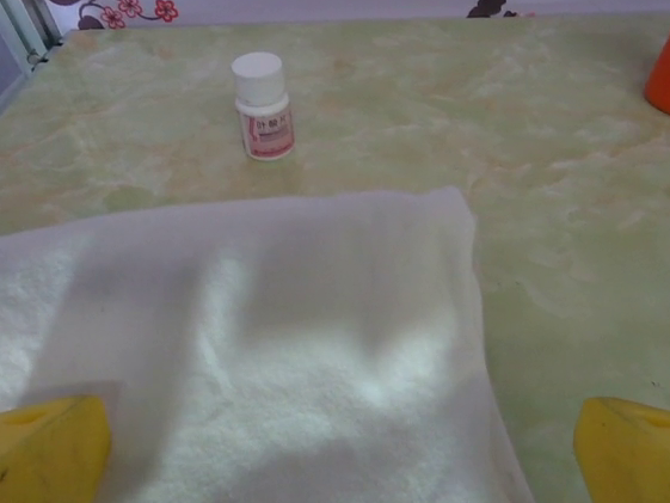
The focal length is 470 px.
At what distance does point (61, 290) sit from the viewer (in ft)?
0.382

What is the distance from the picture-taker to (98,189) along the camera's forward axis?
0.251m

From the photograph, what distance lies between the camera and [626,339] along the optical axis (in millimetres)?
181

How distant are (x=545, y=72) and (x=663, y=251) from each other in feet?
0.523

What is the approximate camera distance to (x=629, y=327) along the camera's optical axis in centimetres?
18.4

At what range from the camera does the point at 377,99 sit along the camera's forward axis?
298 mm

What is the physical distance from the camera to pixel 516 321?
0.188 metres

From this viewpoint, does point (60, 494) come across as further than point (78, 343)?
No

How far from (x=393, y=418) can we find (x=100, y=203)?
0.204 m

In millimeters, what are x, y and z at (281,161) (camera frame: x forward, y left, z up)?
(260, 30, 50)

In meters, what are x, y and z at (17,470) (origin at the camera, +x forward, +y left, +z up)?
(0.070, 0.048, -0.033)

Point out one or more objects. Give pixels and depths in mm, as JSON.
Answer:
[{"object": "white t-shirt", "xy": [251, 353], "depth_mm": 110}]

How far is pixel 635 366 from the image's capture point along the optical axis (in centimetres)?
17.3

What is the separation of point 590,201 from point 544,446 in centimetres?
13.0

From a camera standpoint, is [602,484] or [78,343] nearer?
[602,484]

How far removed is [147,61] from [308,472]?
0.337 meters

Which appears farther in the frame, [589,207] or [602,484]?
[589,207]

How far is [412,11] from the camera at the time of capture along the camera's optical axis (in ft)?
1.332
